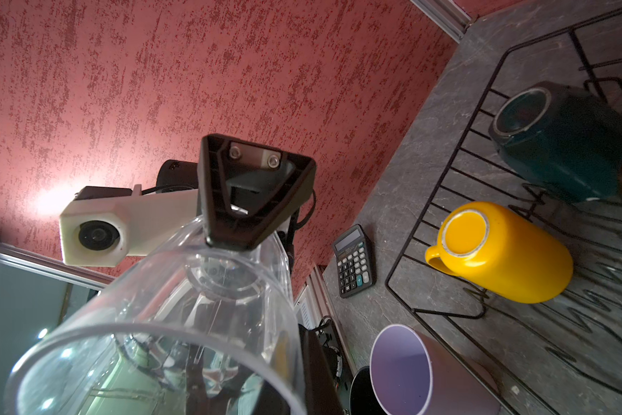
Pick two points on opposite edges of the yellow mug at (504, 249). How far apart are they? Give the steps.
Actual size ≈ 7.5 cm
Edges: (488, 289), (518, 215)
Apparent size = √((518 − 488)² + (289 − 215)²) = 80 px
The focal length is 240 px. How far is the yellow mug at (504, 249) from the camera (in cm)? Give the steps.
Depth = focal length × actual size ÷ apparent size = 240 × 7.5 ÷ 80 = 22.5 cm
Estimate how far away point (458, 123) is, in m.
0.482
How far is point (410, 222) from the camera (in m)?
0.504
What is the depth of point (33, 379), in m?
0.062
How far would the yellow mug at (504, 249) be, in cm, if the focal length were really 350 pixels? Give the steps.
Depth = focal length × actual size ÷ apparent size = 350 × 7.5 ÷ 80 = 32.8 cm
